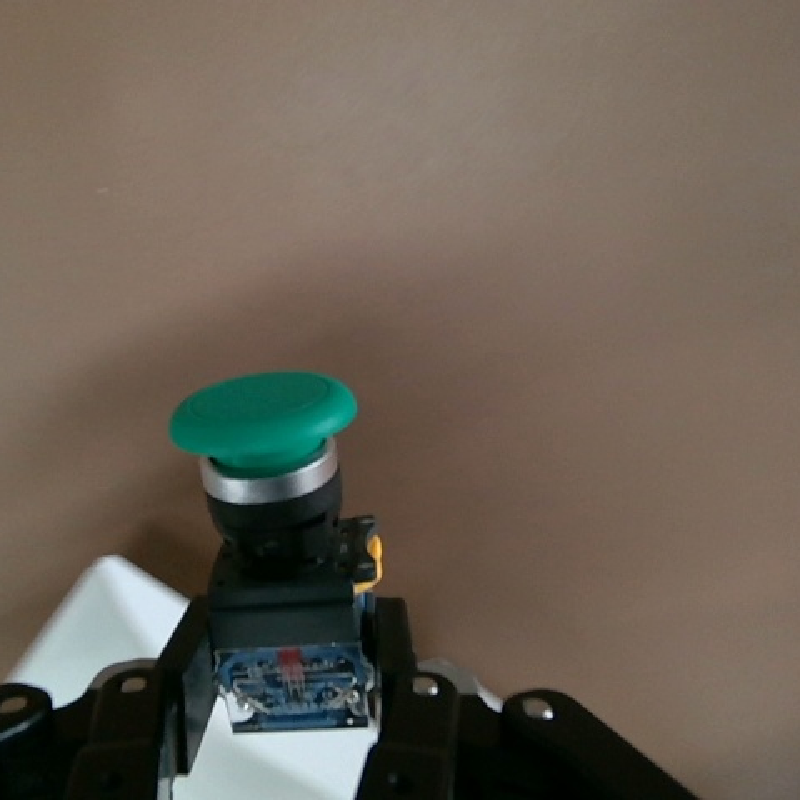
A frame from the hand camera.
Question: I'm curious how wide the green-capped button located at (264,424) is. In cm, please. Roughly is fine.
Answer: around 4cm

